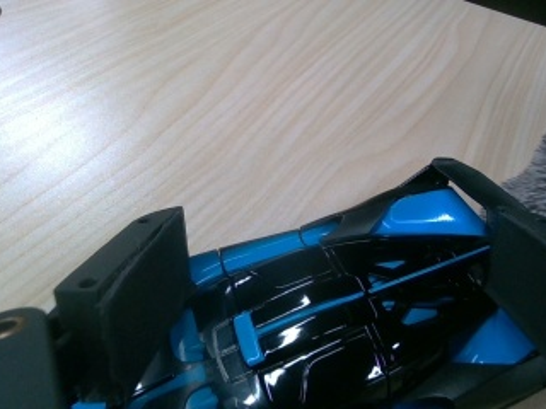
I want the one farther from the camera, the point at (464, 79) or the point at (154, 195).
Answer:
The point at (464, 79)
From the camera, how far is the point at (229, 144) (cm)?
Answer:
17.0 cm
Please report the distance between the lens and the point at (374, 103). Answer in cm.
Answer:
19.3 cm
